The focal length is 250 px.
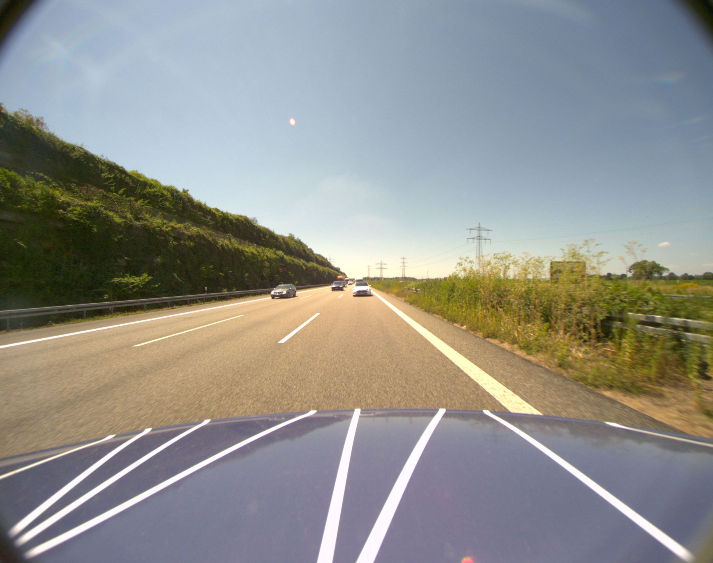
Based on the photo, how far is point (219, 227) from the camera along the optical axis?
41.0 metres

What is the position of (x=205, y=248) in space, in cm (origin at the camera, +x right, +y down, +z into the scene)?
(-1665, -390, 2730)

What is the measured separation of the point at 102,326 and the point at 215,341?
7.70 meters

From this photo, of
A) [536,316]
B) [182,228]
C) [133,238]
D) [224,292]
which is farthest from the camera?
[224,292]

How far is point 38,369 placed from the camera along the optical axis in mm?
5264

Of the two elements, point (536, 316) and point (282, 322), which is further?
point (282, 322)

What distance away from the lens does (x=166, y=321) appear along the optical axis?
38.6 ft

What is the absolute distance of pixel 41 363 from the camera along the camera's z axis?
5688 millimetres

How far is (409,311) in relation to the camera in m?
13.0

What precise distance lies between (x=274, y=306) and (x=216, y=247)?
1690cm

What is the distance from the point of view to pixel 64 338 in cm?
849

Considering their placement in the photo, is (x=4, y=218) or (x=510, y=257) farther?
(x=4, y=218)

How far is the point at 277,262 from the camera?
5151 centimetres

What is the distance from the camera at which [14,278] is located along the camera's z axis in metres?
11.7

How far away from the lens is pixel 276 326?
9718 mm

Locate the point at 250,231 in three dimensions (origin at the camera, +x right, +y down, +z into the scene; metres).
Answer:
(-22.67, -11.04, 52.72)

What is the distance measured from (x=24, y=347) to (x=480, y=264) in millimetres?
13997

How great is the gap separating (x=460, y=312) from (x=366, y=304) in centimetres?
851

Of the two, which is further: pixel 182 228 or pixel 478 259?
pixel 182 228

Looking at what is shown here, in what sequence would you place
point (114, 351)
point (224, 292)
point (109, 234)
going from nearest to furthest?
point (114, 351), point (109, 234), point (224, 292)

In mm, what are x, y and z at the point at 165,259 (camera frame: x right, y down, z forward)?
(-16295, -2111, 21222)

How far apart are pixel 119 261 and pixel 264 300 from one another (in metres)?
10.6

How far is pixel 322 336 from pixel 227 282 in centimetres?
2714
